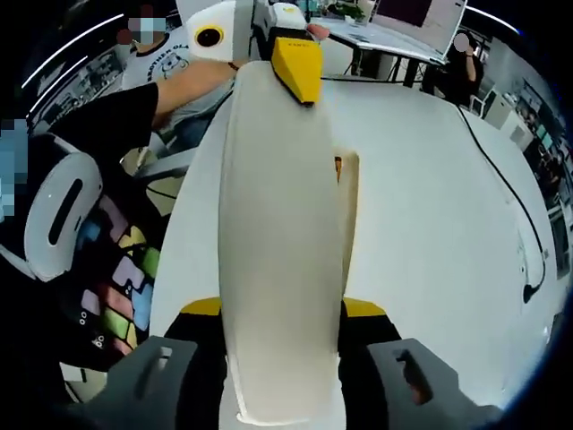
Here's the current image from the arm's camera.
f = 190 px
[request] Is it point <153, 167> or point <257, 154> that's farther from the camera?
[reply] point <153, 167>
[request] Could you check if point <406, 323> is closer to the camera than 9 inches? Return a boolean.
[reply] true
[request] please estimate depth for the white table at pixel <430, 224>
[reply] 6.7 inches
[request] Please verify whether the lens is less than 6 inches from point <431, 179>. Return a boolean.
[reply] false
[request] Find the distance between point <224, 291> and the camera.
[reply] 2.9 inches
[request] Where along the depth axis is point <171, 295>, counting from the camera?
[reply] 6.3 inches
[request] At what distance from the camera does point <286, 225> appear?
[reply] 3.3 inches
